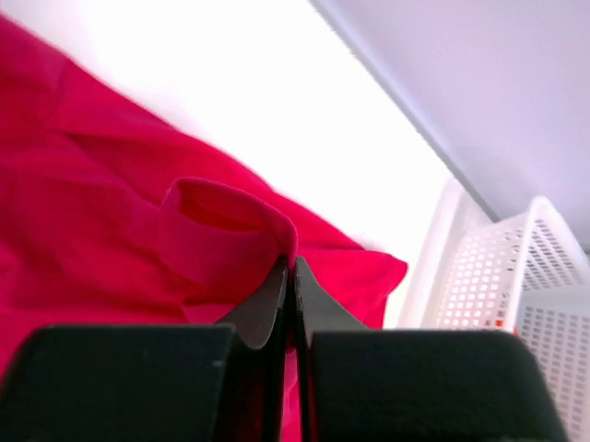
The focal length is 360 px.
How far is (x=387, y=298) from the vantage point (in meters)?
0.386

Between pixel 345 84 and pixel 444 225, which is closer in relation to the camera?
pixel 345 84

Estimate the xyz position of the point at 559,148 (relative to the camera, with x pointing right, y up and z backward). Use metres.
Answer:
(0.321, 0.088, -0.436)

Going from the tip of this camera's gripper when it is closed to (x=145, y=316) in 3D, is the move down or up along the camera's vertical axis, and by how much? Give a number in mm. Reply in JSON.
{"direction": "down", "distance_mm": 49}

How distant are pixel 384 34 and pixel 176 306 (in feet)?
1.189

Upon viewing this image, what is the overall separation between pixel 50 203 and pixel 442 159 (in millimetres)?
448

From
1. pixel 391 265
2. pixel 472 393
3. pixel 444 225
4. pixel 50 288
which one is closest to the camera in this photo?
pixel 472 393

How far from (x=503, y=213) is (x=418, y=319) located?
10.17 inches

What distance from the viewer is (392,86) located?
1.472ft

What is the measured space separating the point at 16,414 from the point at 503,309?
406 millimetres

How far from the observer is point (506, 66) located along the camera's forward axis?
380 mm

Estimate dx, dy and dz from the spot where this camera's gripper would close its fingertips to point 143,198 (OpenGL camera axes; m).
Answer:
(-0.105, 0.034, -0.105)

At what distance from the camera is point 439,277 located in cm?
45.6

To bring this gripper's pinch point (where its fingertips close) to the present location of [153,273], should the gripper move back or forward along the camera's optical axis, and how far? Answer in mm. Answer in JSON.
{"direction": "forward", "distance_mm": 105}

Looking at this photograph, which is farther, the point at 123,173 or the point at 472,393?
the point at 123,173

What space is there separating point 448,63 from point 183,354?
17.95 inches

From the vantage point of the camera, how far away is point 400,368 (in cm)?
3.1

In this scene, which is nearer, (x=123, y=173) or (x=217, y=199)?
(x=217, y=199)

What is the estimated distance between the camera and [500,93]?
40.8 cm

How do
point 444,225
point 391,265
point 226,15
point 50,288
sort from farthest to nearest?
1. point 444,225
2. point 391,265
3. point 226,15
4. point 50,288

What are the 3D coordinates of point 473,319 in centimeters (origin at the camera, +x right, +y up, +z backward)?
(19.3, -10.7, -39.1)

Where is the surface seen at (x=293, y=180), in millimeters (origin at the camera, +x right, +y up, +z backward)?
(-3, 38, -343)

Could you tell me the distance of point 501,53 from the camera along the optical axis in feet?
1.217

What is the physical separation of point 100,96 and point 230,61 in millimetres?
117

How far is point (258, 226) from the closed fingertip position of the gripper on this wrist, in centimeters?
2.0

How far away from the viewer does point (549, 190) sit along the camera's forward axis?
0.498m

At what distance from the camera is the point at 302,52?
36.7 cm
